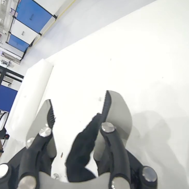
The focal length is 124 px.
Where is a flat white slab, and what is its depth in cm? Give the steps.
Location: (34, 94)
Edges: (13, 138), (44, 59)
Apparent size = √((44 - 13)² + (138 - 59)²) = 85 px
Physical size ≈ 29.3 cm
Distance from the camera = focal length × physical size / apparent size = 124 × 29.3 / 85 = 42.7 cm
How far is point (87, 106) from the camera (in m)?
0.24
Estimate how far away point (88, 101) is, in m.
0.25
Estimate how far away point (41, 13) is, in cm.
316.8
